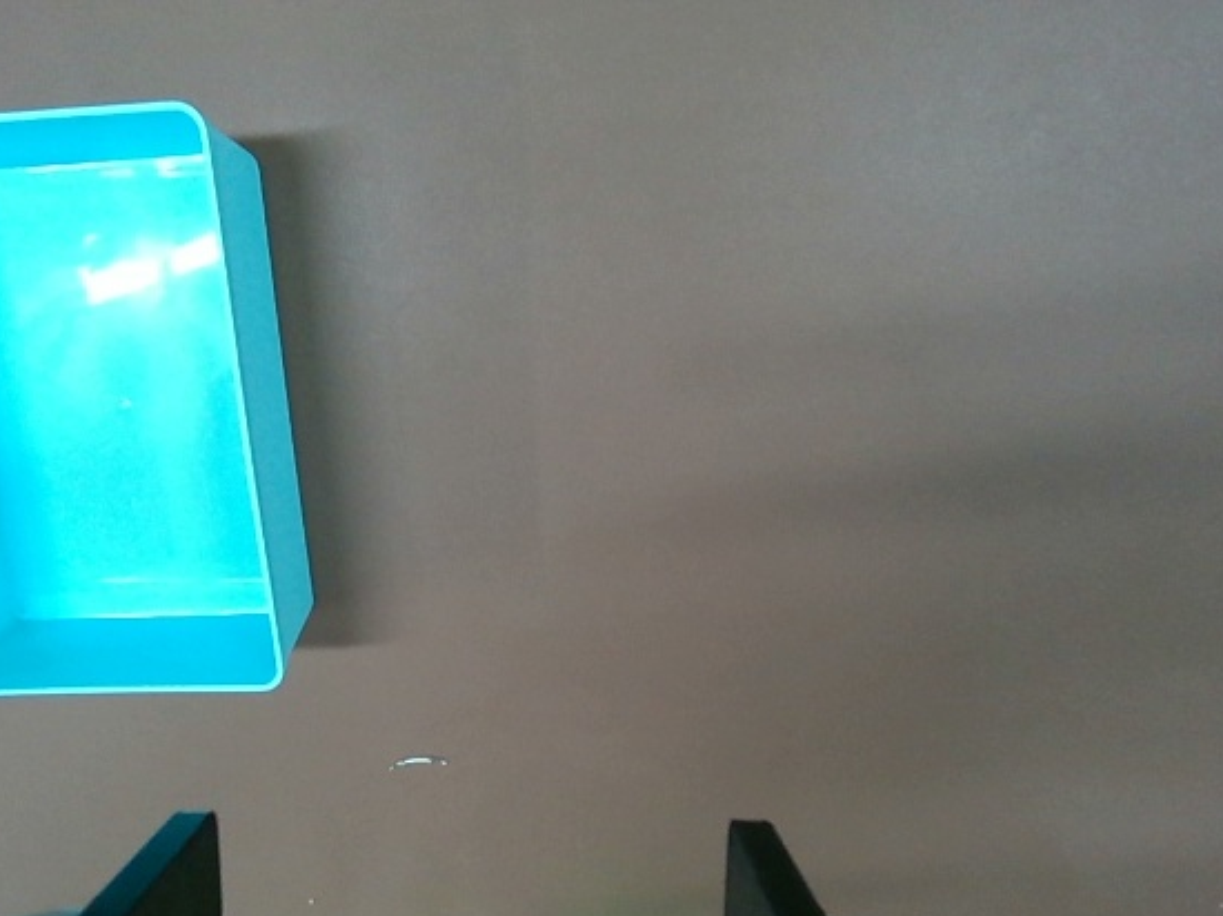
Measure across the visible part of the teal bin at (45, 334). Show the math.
Real size ~ 32.7 cm
Edge pixels: (37, 112), (74, 689)
Size in pixels = sqrt((74 - 37)**2 + (689 - 112)**2) = 578 px
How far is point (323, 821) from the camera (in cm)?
65.7
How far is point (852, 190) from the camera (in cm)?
51.2
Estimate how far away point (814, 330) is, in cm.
53.7
